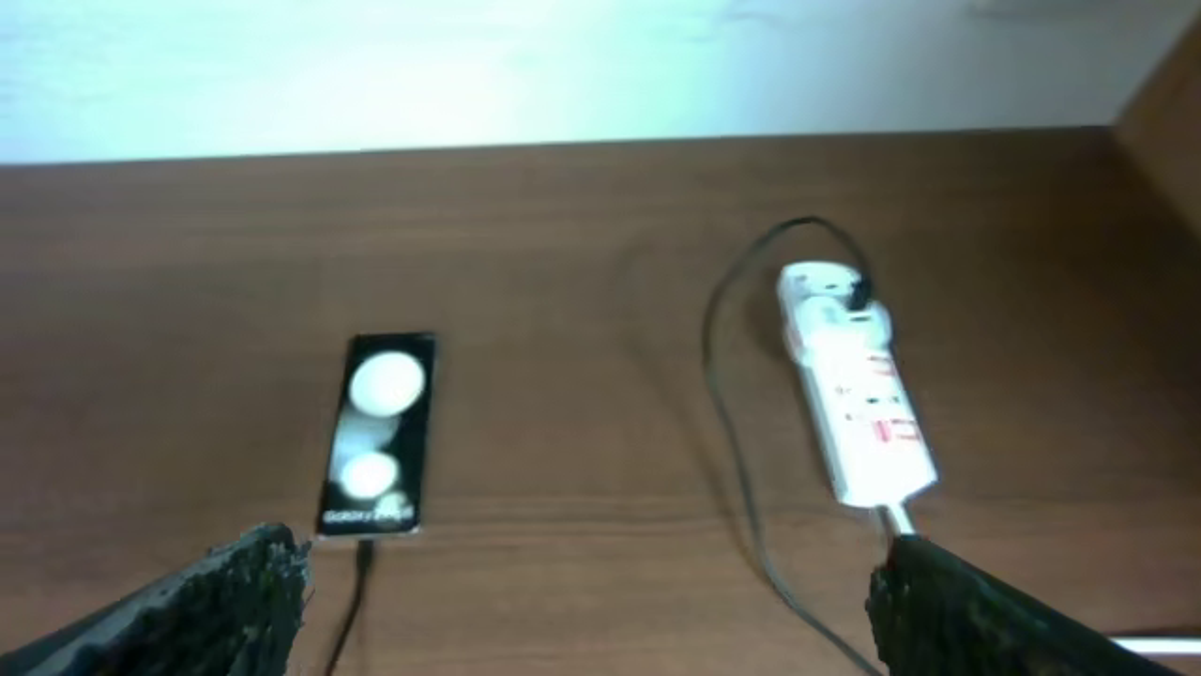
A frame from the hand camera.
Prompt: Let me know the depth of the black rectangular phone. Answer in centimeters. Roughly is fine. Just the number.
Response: 45

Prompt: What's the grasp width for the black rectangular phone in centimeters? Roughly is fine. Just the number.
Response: 7

